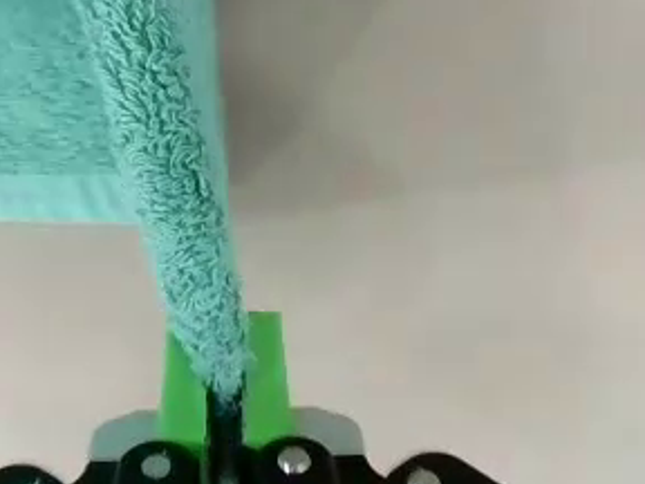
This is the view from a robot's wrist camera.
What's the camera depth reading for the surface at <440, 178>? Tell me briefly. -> Approximately 24.9 centimeters.
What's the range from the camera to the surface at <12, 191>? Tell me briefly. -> Around 26.0 centimeters.
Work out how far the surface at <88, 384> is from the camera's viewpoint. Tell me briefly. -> Somewhere near 29.6 centimeters.
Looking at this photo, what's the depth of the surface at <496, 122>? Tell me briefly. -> That's 24.0 centimeters.
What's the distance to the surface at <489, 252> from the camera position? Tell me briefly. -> 26.0 centimeters from the camera.
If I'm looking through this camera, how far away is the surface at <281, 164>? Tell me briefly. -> Its depth is about 25.0 centimeters.
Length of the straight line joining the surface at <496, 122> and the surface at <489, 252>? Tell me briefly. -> Just about 4.4 centimeters.
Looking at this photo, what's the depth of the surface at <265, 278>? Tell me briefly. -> Depth: 26.9 centimeters.
